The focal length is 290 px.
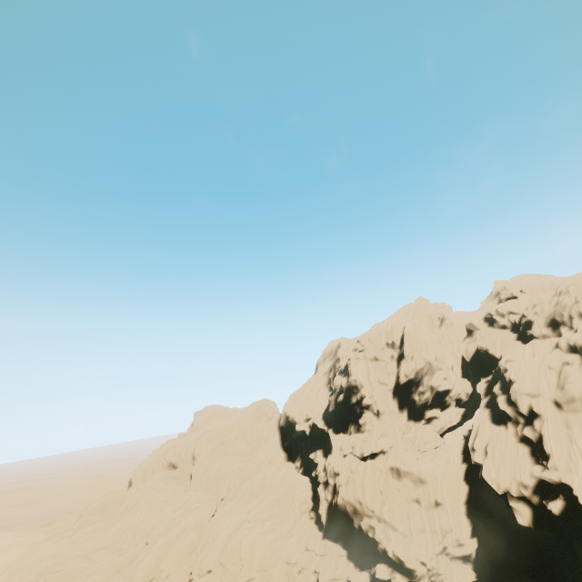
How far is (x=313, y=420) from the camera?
61.9 metres

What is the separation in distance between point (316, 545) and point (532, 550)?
95.9 ft

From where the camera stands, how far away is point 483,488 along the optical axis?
39250mm

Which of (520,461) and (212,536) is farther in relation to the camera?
(212,536)

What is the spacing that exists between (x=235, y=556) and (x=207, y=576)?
4555 millimetres

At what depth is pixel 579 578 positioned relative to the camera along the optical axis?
2805 centimetres

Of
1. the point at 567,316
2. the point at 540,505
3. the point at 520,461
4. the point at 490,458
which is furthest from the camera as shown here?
the point at 567,316

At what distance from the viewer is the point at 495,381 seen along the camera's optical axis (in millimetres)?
49500

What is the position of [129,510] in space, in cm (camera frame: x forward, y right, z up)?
(5178, -2872, -3908)

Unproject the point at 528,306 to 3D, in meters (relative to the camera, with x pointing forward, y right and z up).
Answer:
(51.91, 42.42, -2.84)

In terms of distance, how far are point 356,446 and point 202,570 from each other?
29.6m

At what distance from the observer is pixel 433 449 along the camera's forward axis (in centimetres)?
4956

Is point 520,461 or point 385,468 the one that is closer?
point 520,461

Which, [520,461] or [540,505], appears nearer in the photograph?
[540,505]

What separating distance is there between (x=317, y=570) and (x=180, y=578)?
2080 centimetres

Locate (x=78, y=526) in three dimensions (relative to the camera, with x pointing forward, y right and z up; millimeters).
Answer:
(48375, -35299, -39229)

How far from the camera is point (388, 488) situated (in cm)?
4247

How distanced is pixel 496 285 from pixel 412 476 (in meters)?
53.0

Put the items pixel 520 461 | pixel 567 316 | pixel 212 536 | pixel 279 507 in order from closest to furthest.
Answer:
pixel 520 461 < pixel 567 316 < pixel 212 536 < pixel 279 507

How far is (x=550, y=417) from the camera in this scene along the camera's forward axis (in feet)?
116

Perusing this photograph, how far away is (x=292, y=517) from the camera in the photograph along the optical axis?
51375mm

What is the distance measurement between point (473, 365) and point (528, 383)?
58.1 feet

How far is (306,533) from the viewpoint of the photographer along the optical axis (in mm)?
49188
